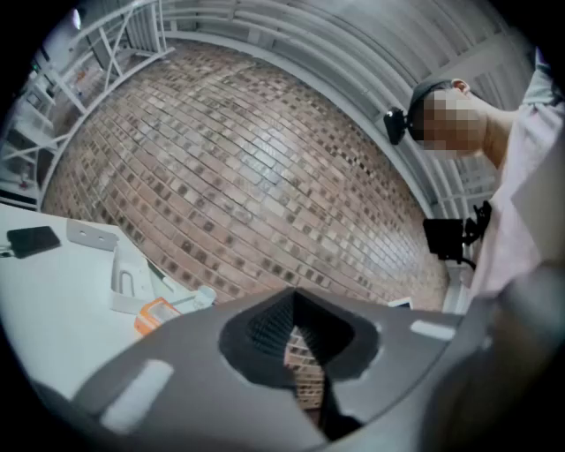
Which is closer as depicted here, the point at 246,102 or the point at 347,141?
the point at 246,102

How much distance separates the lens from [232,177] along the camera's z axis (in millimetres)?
567

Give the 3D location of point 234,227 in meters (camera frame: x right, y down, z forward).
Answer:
(-0.213, 0.010, 0.554)

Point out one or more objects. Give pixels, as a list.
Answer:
- box (151, 316)

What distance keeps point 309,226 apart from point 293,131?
55.1cm

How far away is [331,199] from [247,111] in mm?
692

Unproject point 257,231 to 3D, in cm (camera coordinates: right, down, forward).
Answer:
(-11.7, 2.9, 58.1)

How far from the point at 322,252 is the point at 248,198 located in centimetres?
45.5

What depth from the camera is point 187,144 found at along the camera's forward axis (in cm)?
50.7

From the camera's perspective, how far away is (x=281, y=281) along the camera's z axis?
0.590 m

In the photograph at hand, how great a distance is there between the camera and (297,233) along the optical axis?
63.5cm

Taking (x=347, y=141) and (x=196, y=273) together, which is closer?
(x=196, y=273)

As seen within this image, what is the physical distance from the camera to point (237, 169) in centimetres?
57.5

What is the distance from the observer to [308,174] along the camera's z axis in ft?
2.231

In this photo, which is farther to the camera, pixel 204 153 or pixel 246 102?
pixel 246 102

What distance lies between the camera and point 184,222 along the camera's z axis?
0.492m

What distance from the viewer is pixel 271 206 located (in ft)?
1.998

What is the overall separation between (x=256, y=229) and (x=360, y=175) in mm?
769
